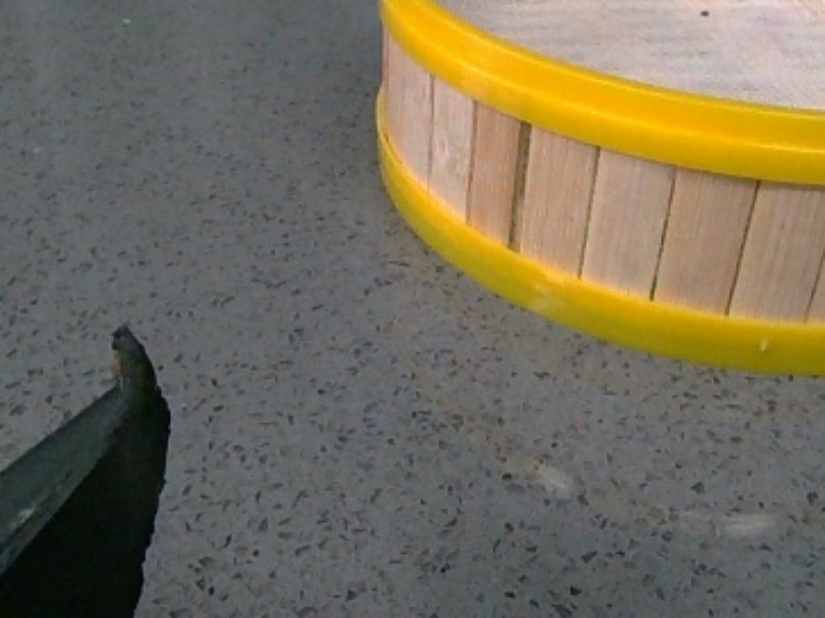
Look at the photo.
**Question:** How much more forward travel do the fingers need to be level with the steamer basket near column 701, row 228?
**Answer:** It's 9.5 cm.

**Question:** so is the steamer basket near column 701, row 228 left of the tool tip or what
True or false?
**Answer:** false

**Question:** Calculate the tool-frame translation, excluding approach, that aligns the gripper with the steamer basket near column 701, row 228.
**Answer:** Go 4.6 cm right and 3.4 cm down.

